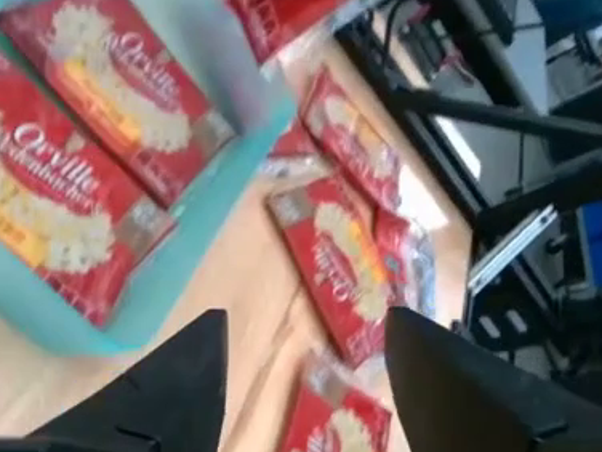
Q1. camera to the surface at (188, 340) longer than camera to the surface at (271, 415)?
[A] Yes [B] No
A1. [B]

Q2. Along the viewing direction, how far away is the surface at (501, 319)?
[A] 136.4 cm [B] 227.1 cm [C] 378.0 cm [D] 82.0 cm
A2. [D]

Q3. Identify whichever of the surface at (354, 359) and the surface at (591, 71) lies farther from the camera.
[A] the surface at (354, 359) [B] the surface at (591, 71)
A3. [B]

